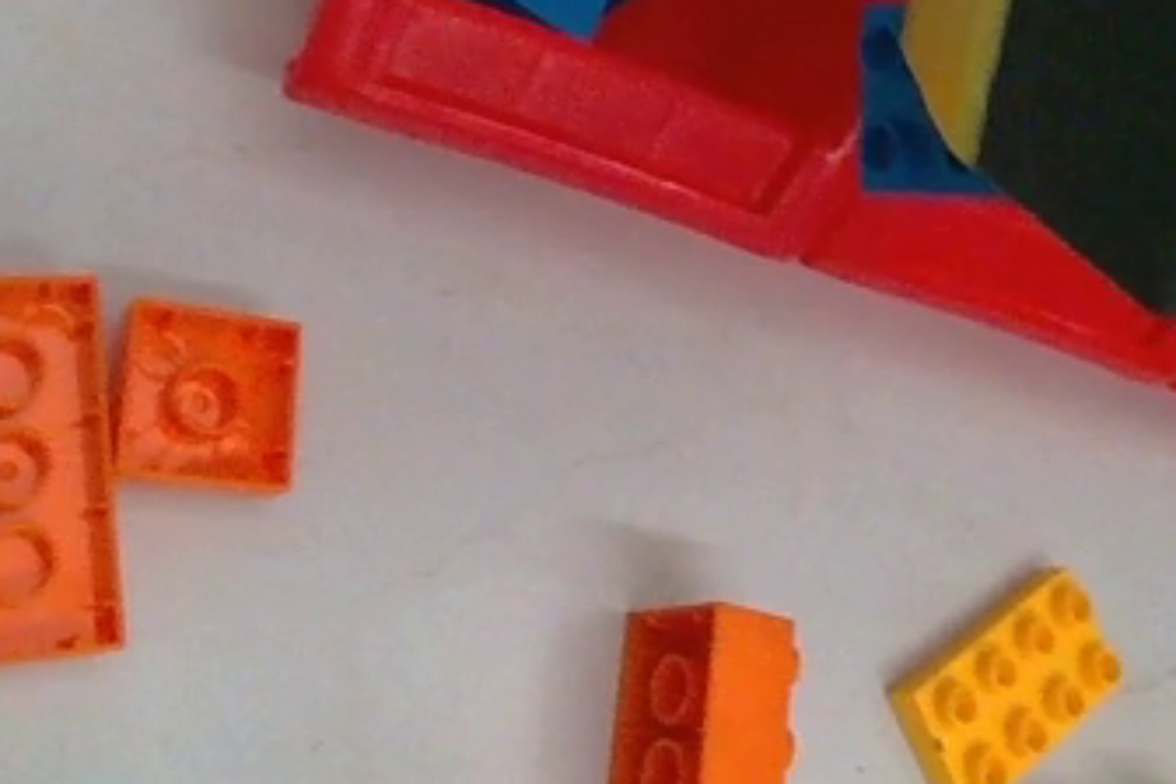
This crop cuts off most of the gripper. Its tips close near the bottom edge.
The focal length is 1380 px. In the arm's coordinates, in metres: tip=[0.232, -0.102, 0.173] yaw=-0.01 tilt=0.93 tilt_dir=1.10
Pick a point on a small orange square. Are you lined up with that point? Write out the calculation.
Small orange square: at (208, 376)
Going straight down, the gripper lands at: (30, 776)
Offset right in the image ≈ 0.022 m
Offset up in the image ≈ 0.069 m
Image right, in the arm's axes = (cos(yaw), sin(yaw)) = (cos(-0.01), sin(-0.01)) = (1.000, -0.010)
Image up, in the arm's axes = (-sin(yaw), cos(yaw)) = (0.010, 1.000)
Move = offset right × image right + offset up × image up = 0.022 × (1.000, -0.010) + 0.069 × (0.010, 1.000) = (0.023, 0.069) m
New position = tip + move = (0.232, -0.102) + (0.023, 0.069) = (0.255, -0.033) m
Distance to move = √(0.023² + 0.069²) = 0.073 m
Lined up (within 0.02 m)? 0.073 ≥ 0.02, so no
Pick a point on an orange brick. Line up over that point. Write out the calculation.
Orange brick: at (15, 530)
Going straight down, the gripper lands at: (30, 776)
Offset right in the image ≈ -0.008 m
Offset up in the image ≈ 0.038 m
Image right, in the arm's axes = (cos(yaw), sin(yaw)) = (cos(-0.01), sin(-0.01)) = (1.000, -0.010)
Image up, in the arm's axes = (-sin(yaw), cos(yaw)) = (0.010, 1.000)
Move = offset right × image right + offset up × image up = -0.008 × (1.000, -0.010) + 0.038 × (0.010, 1.000) = (-0.008, 0.038) m
New position = tip + move = (0.232, -0.102) + (-0.008, 0.038) = (0.224, -0.064) m
Distance to move = √((-0.008)² + 0.038²) = 0.039 m
Lined up already (within 0.02 m)? 0.039 ≥ 0.02, so no
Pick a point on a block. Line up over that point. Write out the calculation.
Block: at (705, 673)
Going straight down, the gripper lands at: (30, 776)
Offset right in the image ≈ 0.118 m
Offset up in the image ≈ 0.018 m
Image right, in the arm's axes = (cos(yaw), sin(yaw)) = (cos(-0.01), sin(-0.01)) = (1.000, -0.010)
Image up, in the arm's axes = (-sin(yaw), cos(yaw)) = (0.010, 1.000)
Move = offset right × image right + offset up × image up = 0.118 × (1.000, -0.010) + 0.018 × (0.010, 1.000) = (0.118, 0.017) m
New position = tip + move = (0.232, -0.102) + (0.118, 0.017) = (0.350, -0.085) m
Distance to move = √(0.118² + 0.017²) = 0.119 m
Lined up already (within 0.02 m)? 0.119 ≥ 0.02, so no
